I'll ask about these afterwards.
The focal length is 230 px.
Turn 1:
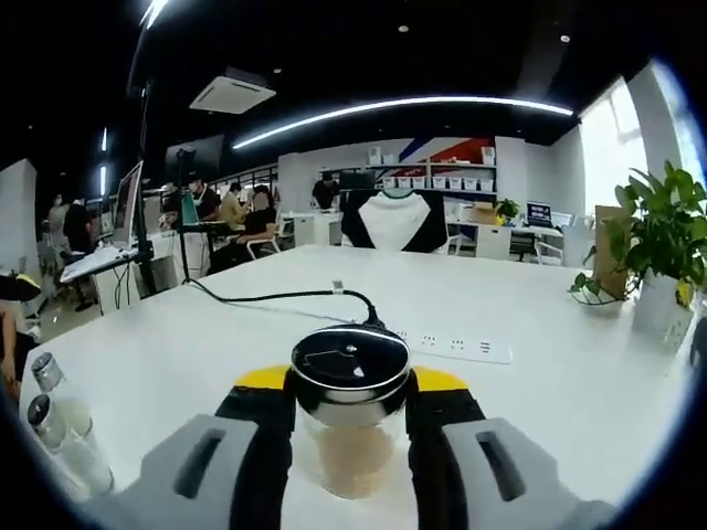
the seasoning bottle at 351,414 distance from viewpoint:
8.3 centimeters
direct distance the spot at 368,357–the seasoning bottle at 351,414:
2.7 centimeters
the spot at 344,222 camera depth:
106.4 centimeters
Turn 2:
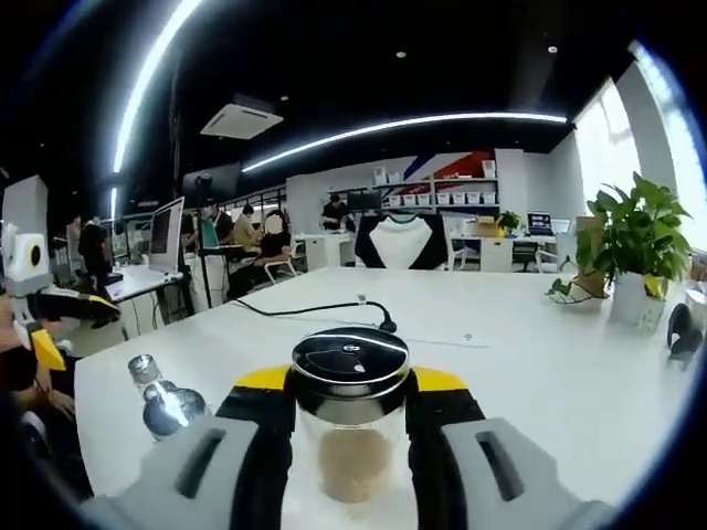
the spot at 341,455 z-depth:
9.0 centimeters
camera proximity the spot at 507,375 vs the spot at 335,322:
the spot at 507,375
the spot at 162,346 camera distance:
38.2 centimeters
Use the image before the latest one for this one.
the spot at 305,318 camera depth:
37.9 centimeters
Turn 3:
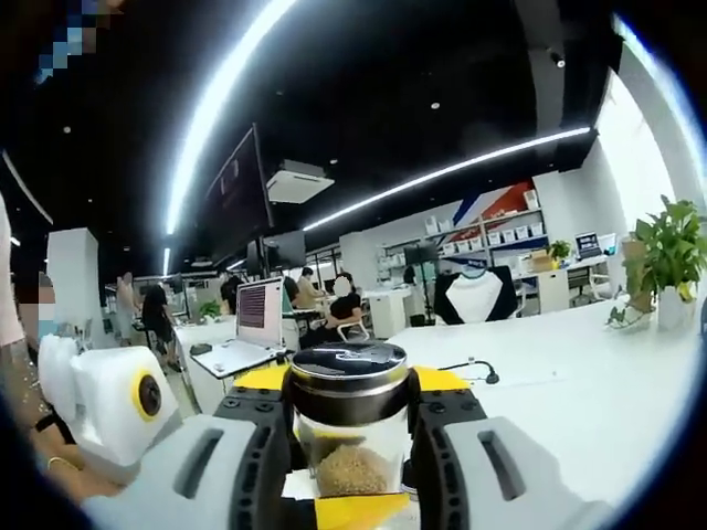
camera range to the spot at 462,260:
474.6 centimeters
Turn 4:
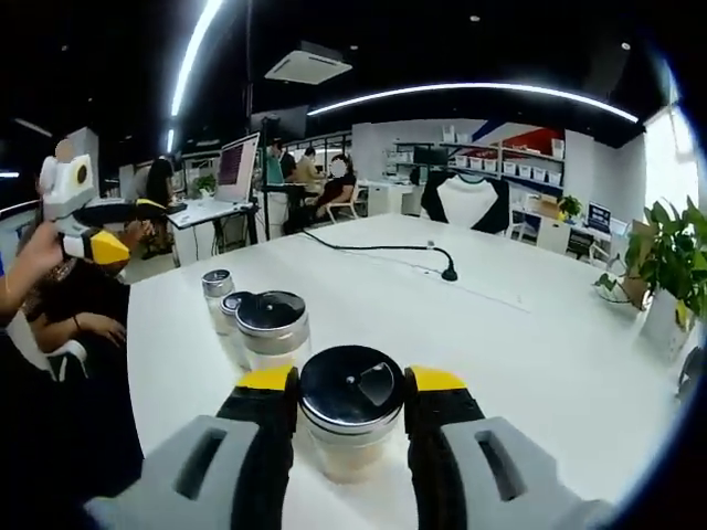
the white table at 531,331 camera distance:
29.1 centimeters
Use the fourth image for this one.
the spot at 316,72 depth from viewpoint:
244.3 centimeters
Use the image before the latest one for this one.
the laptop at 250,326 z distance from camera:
83.0 centimeters
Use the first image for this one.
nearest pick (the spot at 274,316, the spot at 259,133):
the spot at 274,316
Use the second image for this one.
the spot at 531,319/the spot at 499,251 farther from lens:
the spot at 499,251
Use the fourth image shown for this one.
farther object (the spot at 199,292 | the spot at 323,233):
the spot at 323,233
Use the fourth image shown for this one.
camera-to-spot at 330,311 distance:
37.0 centimeters
